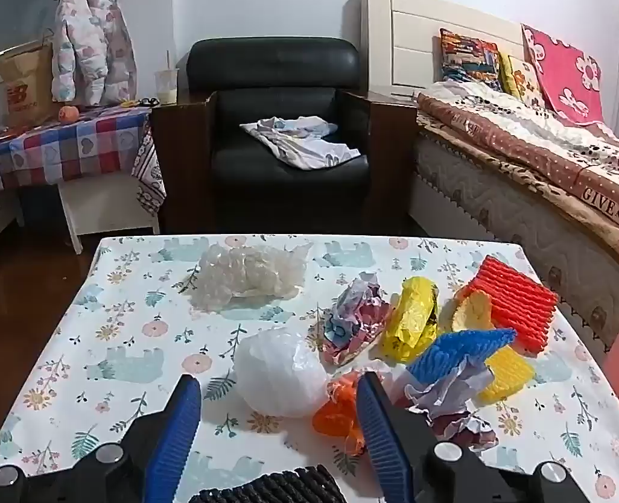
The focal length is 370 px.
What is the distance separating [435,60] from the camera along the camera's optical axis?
1.687 meters

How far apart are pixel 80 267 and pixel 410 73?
1.762 metres

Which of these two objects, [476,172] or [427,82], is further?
[427,82]

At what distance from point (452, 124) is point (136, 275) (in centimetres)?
115.2

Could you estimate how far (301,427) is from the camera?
225 millimetres

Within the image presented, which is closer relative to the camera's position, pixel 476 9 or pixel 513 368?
pixel 513 368

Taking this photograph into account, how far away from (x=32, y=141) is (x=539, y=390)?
1479 mm

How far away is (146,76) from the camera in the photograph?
4.918 ft

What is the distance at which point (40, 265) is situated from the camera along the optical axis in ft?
4.105

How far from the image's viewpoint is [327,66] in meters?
1.597

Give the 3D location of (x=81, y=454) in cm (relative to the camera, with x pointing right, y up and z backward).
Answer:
(-14.9, -13.1, -18.3)

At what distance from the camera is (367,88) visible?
1721 mm

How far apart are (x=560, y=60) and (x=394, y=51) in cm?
123.1

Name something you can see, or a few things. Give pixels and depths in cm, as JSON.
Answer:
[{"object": "black armchair", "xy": [284, 120], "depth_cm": 143.3}, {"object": "white plastic bag", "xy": [278, 374], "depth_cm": 21.2}, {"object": "floral tablecloth table", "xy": [103, 362], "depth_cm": 25.7}, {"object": "orange wrapper", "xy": [335, 414], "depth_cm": 21.0}, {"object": "checked-cloth side table", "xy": [31, 157], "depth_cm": 102.7}]

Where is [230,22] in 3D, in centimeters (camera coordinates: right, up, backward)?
(-36.3, 114.8, -155.9)

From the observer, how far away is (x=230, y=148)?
124.5 centimetres

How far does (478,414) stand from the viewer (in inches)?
9.21

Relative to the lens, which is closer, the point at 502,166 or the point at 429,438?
the point at 429,438
